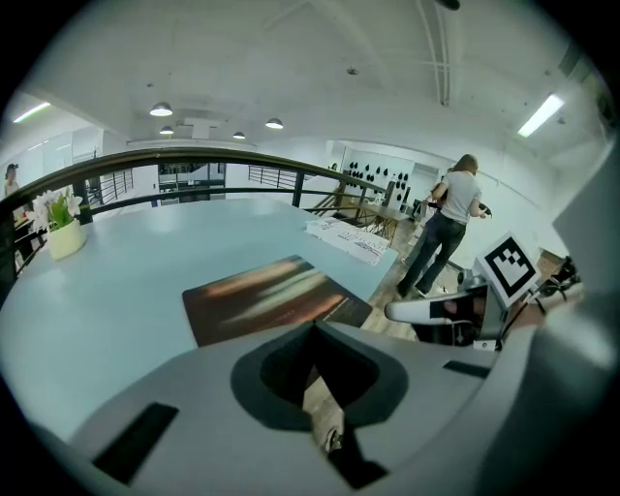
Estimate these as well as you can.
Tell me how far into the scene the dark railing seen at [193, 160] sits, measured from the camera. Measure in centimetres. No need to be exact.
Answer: Around 56 cm
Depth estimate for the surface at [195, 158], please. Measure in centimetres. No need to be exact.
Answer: Around 55 cm
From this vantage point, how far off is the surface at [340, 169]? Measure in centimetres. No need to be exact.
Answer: Around 527 cm
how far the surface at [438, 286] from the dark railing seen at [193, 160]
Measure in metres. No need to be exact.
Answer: Around 2.99 m
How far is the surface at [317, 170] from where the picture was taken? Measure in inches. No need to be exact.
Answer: Around 47 in
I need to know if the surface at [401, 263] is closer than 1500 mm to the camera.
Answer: Nope
